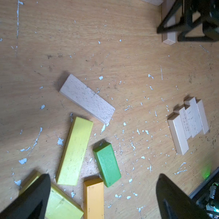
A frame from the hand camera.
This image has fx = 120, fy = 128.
Should the arm shift up or down, in the image from its camera, to be aimed at the pale plank near <87, 99>? Answer in a sentence. Answer: In the camera picture, the vertical way to aim at the pale plank near <87, 99> is up.
Along the gripper's pointing direction, how far is the fingertip plane from the pale plank near <87, 99>? In inches, please. Roughly is fine. Answer in a sentence. Answer: To be level with the pale plank near <87, 99>, the gripper must still advance 4 inches.
Camera-to-yellow plank near <74, 150> range? In inches, please. Roughly is fine. Answer in a sentence. Answer: The z-distance from the camera to the yellow plank near <74, 150> is 7 inches.
Looking at this frame, should the TCP go left to align with the yellow plank near <74, 150>? True or false? Answer: True.
